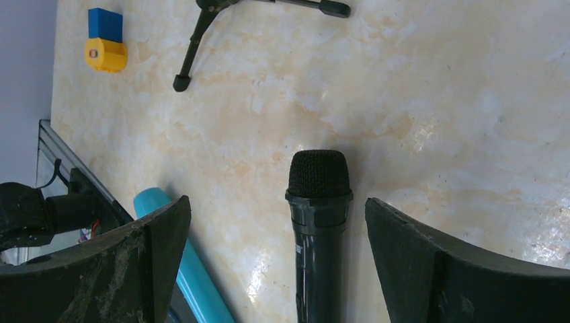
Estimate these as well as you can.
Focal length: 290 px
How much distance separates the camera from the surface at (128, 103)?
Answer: 42.3 cm.
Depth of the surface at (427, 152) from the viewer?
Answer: 19.7 cm.
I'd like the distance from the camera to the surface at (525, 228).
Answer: 16.9 cm.
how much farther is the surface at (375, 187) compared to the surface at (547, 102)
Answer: 6.1 cm.
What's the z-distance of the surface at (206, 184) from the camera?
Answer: 33.5 cm.
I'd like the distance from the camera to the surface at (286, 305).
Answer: 28.1 cm.
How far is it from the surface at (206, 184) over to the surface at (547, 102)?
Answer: 29.9 cm.
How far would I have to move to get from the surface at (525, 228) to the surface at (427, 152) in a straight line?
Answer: 7.0 cm.
